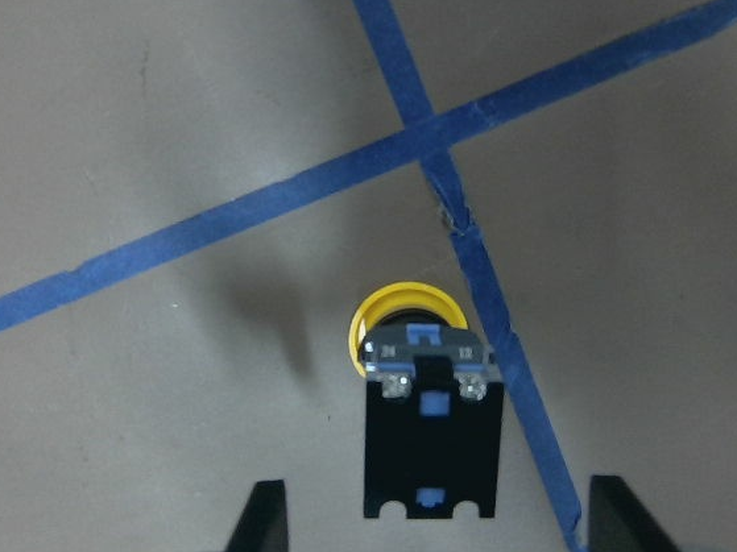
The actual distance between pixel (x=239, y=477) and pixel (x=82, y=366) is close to 0.064 metres.
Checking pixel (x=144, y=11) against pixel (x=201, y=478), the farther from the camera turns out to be pixel (x=201, y=478).
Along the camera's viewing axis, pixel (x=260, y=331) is 0.202 metres out.
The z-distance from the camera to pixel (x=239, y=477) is 0.213 metres.
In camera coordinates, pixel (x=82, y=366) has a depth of 0.203 metres.
